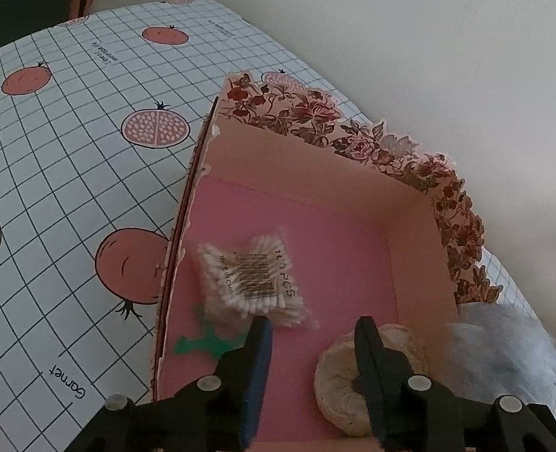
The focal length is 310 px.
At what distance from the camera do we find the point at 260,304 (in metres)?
0.208

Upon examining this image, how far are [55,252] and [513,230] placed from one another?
2.113 ft

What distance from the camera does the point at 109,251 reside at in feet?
0.693

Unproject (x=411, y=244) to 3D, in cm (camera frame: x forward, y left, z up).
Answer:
(29.4, -13.6, -1.8)

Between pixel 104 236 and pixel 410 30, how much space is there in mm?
507

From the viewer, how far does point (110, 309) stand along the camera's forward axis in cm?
19.1

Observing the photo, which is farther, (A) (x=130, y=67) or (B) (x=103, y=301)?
(A) (x=130, y=67)

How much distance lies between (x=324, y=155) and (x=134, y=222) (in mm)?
168

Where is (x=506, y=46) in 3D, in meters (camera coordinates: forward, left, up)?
(0.311, -0.330, 0.281)

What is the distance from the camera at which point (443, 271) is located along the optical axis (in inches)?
9.72

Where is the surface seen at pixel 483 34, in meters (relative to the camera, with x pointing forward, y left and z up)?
(0.325, -0.298, 0.301)

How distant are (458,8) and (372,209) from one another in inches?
14.33

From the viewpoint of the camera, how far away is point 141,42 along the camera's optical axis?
1.153 feet

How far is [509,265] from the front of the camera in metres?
0.472

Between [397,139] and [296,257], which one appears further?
[296,257]

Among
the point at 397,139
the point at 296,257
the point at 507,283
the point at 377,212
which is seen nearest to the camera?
the point at 397,139

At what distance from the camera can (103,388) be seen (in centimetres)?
16.1

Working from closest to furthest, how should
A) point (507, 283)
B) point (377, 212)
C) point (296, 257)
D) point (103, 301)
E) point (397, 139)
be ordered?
point (103, 301), point (397, 139), point (296, 257), point (377, 212), point (507, 283)

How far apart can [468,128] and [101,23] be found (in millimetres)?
610

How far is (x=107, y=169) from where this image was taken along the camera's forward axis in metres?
0.243

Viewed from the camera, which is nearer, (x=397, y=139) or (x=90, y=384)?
(x=90, y=384)

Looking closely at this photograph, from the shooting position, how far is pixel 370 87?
0.492 metres

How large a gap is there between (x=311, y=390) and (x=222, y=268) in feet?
0.380
